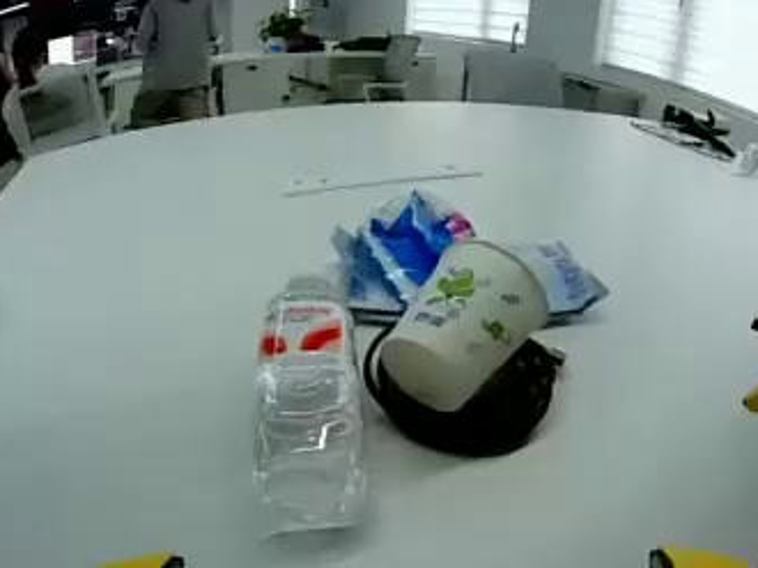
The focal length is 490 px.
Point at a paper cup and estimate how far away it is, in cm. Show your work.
Location: (483, 302)
Edges: (398, 385), (520, 260)
Size in pixels = sqrt((520 - 398)^2 + (385 - 260)^2) = 175 px
Real size ≈ 9.7 cm
Depth = focal length * real size / size in pixels = 490 * 9.7 / 175 = 27.2 cm
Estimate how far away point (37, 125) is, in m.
1.60
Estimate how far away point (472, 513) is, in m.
0.23
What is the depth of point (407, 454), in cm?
25.8
